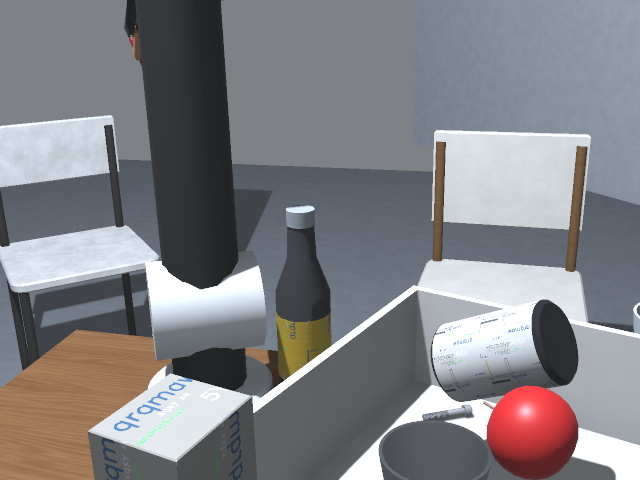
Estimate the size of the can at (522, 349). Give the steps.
Physical span ≈ 12.5 cm
Edges: (434, 372), (574, 337)
Span in pixels = √((574 - 434)² + (372 - 337)²) = 144 px
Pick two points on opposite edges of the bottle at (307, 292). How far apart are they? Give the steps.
Physical span ≈ 5.8 cm
Edges: (275, 294), (329, 292)
Span in pixels = √((329 - 275)² + (294 - 292)²) = 54 px
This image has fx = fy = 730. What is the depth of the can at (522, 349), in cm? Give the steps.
Distance = focal length × physical span / span in pixels = 730 × 12.5 / 144 = 63.4 cm
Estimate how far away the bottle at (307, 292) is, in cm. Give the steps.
Distance = focal length × physical span / span in pixels = 730 × 5.8 / 54 = 78.4 cm
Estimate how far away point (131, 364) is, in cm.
92.8
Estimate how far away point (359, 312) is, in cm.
293.6
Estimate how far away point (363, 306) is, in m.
2.991
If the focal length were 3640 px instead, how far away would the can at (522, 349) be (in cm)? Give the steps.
Distance = focal length × physical span / span in pixels = 3640 × 12.5 / 144 = 316.0 cm
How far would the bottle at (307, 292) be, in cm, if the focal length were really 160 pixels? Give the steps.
Distance = focal length × physical span / span in pixels = 160 × 5.8 / 54 = 17.2 cm
